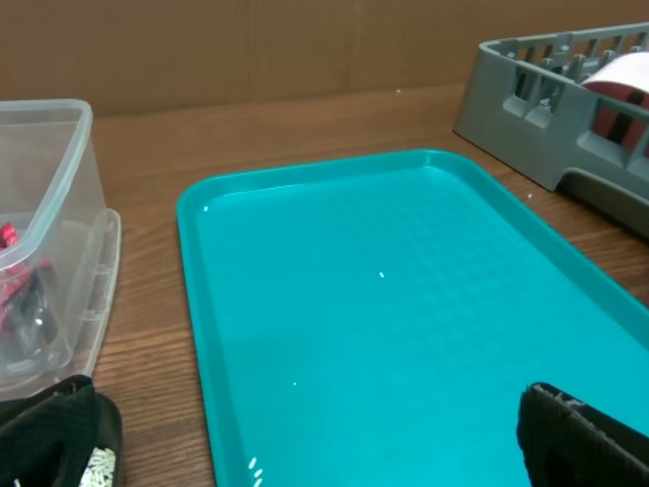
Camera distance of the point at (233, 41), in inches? 21.5 in.
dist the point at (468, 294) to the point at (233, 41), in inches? 16.7 in.
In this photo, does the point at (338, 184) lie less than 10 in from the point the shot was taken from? No.
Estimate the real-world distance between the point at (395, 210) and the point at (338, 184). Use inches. 2.6 in.
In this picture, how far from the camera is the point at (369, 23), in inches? 23.3 in.
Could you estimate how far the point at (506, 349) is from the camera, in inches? 11.5 in.
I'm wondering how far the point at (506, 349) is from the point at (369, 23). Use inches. 18.7 in.
